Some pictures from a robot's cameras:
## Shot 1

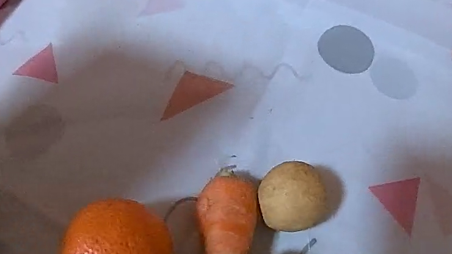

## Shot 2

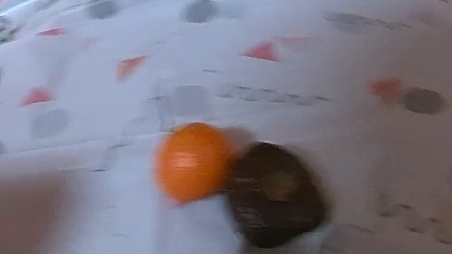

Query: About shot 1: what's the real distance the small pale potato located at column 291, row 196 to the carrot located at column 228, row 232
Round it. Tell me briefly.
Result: Straight line: 1 in.
